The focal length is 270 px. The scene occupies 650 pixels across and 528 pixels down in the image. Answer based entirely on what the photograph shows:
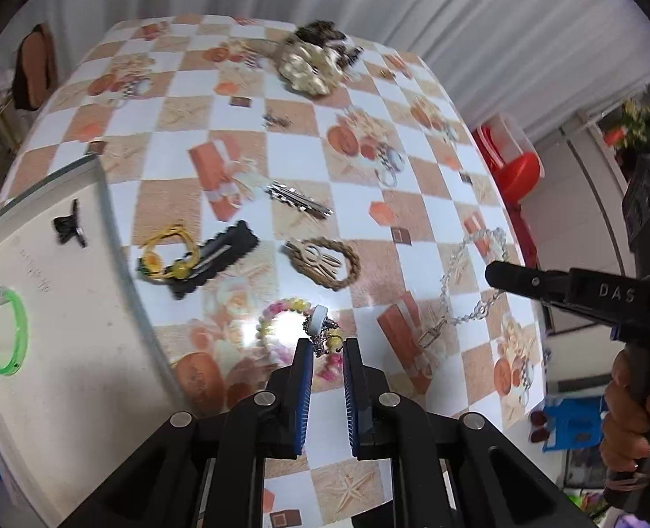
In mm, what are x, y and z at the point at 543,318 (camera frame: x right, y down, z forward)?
(1407, 335, 1316)

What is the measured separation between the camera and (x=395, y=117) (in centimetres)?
37.5

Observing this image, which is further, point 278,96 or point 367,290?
point 278,96

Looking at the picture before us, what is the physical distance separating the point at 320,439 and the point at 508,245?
15.41 inches

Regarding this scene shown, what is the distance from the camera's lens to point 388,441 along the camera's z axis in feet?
0.21

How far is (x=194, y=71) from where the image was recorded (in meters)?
0.27

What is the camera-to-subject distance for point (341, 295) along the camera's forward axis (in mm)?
240

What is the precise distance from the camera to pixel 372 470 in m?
0.19

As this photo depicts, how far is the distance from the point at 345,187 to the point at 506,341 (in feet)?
0.97

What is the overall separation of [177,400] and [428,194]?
0.35 meters

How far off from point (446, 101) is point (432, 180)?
0.934ft

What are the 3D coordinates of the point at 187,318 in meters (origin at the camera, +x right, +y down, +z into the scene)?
(-0.105, 0.040, 0.187)

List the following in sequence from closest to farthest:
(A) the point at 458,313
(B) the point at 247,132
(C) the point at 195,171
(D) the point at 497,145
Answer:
(C) the point at 195,171 → (B) the point at 247,132 → (A) the point at 458,313 → (D) the point at 497,145

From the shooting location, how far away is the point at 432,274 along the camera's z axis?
28.9cm

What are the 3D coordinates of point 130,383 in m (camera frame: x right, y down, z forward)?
(-0.143, 0.085, 0.148)

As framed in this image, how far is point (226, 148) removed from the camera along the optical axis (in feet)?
0.81

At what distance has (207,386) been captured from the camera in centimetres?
17.5

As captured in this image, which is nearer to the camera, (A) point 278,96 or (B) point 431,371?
(B) point 431,371

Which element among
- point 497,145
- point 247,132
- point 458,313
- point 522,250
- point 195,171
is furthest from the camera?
point 497,145

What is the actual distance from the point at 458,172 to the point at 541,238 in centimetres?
152.8

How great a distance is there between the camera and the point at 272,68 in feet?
1.05

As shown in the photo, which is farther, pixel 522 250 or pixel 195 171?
pixel 522 250

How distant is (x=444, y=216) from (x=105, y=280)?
37.6 cm
